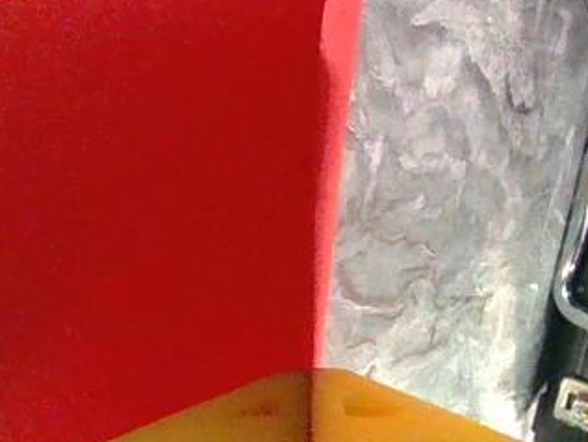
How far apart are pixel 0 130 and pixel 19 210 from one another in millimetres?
10

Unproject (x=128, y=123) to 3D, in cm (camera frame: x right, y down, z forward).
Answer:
(-2.0, -1.2, 8.6)

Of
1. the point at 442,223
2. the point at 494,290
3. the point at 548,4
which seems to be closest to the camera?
the point at 442,223

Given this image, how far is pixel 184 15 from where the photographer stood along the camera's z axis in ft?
0.279

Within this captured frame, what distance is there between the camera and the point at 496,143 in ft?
0.818

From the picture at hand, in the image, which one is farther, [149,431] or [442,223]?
[442,223]

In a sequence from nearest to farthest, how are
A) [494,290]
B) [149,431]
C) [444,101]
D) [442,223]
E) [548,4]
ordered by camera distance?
1. [149,431]
2. [444,101]
3. [442,223]
4. [548,4]
5. [494,290]

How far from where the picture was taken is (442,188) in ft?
0.715

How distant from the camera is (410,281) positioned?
0.720ft

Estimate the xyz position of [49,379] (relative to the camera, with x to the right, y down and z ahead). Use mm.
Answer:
(-31, 20, 96)

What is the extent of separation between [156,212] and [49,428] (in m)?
0.032

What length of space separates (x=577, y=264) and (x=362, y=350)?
0.755ft

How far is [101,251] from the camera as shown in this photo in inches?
3.62

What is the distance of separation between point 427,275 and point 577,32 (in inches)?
5.57

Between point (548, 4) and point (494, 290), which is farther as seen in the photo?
point (494, 290)

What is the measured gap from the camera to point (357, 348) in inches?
7.86

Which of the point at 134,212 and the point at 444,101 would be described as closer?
the point at 134,212

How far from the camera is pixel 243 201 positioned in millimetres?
99

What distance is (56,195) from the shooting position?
0.086 m

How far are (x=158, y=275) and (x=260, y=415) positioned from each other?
26mm

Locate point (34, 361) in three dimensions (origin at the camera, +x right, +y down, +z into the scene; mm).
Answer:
(-33, 17, 94)

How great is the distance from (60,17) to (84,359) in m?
0.044

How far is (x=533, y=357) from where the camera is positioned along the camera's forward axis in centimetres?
41.2
